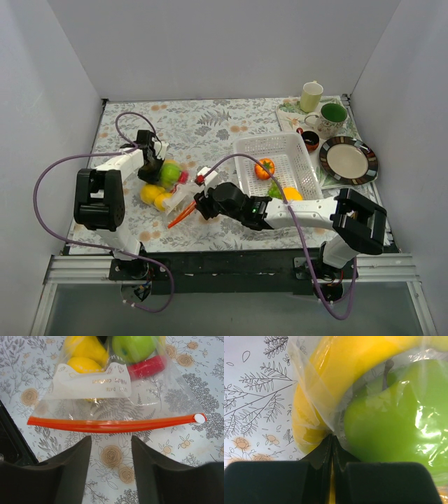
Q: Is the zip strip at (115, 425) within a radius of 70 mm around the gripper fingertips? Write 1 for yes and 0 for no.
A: 1
